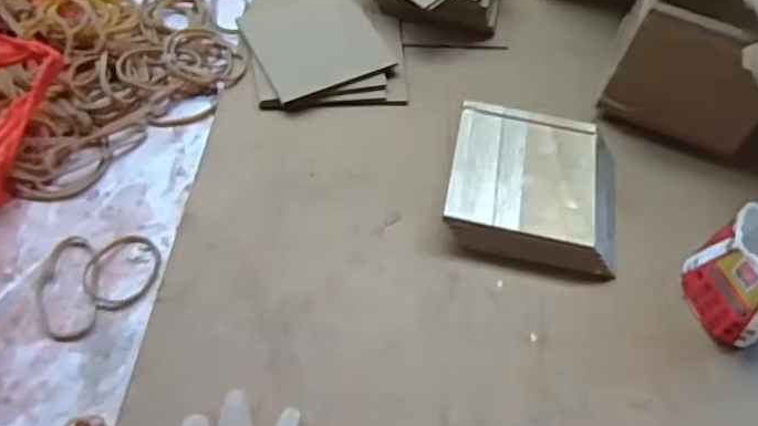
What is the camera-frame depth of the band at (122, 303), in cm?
44.1
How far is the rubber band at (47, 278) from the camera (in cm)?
42.7
